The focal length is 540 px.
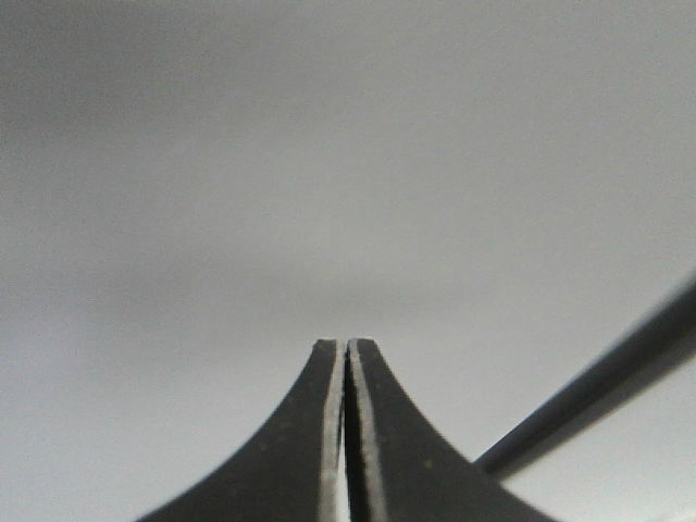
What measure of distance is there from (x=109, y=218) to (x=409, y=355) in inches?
4.50

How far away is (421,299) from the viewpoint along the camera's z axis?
175 mm

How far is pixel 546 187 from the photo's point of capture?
5.99 inches

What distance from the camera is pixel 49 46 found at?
0.100m

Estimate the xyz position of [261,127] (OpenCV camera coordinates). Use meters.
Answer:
(-0.021, -0.027, 0.121)

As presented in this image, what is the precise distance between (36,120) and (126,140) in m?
0.017

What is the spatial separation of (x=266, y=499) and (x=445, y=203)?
10.2 cm

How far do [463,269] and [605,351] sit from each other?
0.299ft

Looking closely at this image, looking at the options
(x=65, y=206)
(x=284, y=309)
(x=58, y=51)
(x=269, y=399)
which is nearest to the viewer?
(x=58, y=51)

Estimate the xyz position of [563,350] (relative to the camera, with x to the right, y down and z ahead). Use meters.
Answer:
(0.083, 0.041, 0.215)

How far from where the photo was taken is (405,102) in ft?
0.405

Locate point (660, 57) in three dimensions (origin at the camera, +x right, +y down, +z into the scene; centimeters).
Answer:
(7.2, -4.5, 12.8)

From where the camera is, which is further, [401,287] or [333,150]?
[401,287]

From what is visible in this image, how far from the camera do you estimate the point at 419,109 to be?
0.126 meters

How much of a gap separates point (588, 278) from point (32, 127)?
0.167 meters

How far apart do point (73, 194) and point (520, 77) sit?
0.346 feet

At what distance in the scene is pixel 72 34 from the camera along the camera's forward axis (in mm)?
100

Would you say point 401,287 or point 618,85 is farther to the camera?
point 401,287

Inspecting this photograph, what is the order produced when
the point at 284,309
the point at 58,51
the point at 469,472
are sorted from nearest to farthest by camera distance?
1. the point at 469,472
2. the point at 58,51
3. the point at 284,309

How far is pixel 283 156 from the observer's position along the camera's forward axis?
0.415 ft

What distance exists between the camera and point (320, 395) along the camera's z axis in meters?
0.091

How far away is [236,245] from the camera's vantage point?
144 millimetres

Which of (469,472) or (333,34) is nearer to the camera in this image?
(469,472)
